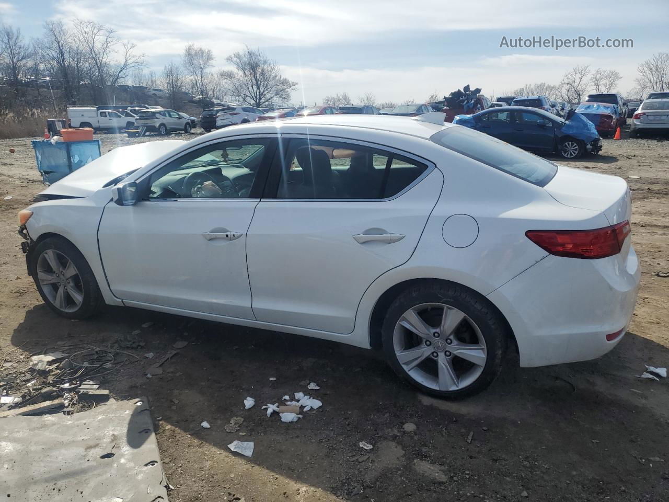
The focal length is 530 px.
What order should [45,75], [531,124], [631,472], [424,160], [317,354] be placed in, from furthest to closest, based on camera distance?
[45,75], [531,124], [317,354], [424,160], [631,472]

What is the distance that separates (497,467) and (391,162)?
5.86 feet

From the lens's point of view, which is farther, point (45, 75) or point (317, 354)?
point (45, 75)

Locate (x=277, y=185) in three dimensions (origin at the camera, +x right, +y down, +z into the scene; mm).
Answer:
(-372, -431, 3502)

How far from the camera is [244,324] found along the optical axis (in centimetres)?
376

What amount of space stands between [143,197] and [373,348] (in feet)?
6.57

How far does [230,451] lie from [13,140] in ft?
107

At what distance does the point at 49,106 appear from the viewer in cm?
5356

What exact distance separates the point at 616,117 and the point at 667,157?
9686 mm

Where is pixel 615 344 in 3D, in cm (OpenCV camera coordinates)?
(157, 52, 298)

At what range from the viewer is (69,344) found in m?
4.15

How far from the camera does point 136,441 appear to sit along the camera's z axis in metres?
2.96

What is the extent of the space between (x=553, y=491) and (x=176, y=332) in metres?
3.00

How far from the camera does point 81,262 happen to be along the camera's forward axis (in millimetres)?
4270

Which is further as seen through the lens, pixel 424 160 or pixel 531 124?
pixel 531 124

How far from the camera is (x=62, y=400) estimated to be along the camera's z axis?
11.1 feet

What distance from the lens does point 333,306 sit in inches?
132

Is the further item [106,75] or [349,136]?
[106,75]

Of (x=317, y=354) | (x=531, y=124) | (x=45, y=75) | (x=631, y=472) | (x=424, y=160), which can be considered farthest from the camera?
(x=45, y=75)

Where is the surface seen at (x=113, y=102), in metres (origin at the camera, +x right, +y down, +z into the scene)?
(-28.94, -19.44, 69.75)

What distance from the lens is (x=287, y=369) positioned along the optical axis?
3744 millimetres

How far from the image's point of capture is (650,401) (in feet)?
10.5

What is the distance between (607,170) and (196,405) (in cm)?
1238
